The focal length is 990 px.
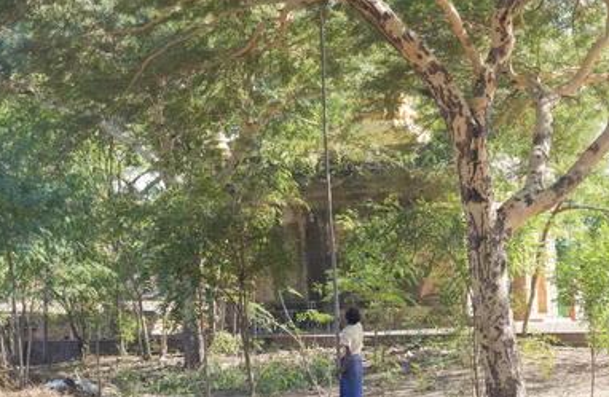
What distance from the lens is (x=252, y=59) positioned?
14.5m

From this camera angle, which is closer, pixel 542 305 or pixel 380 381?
pixel 380 381

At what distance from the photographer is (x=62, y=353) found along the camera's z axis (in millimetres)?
26144

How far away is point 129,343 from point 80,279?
9.03m

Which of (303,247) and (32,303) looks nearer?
(32,303)

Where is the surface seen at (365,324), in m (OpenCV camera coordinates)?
(1.28, 2.62, 20.75)

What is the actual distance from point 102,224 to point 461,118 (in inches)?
279

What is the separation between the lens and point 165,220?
13.1 m

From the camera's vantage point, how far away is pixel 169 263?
13040 millimetres

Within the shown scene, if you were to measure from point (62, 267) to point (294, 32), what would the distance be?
6105 mm

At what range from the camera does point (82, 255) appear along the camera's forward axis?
669 inches

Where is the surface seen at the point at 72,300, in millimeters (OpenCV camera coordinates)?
(-4366, 1921, 18538)

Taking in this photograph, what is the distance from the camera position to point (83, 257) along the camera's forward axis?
55.9 feet

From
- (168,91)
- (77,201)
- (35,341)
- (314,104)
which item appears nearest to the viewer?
(168,91)

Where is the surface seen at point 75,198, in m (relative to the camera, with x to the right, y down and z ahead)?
(-4.05, 0.00, 17.47)

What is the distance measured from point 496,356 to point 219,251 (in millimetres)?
3996

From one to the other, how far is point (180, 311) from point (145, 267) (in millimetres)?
813

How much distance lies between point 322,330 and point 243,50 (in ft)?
35.6

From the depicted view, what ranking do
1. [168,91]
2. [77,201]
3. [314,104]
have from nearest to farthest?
[168,91] → [77,201] → [314,104]

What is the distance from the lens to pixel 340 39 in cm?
1606

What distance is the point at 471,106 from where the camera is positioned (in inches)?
459

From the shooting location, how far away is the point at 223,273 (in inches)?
530

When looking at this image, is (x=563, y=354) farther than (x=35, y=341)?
No
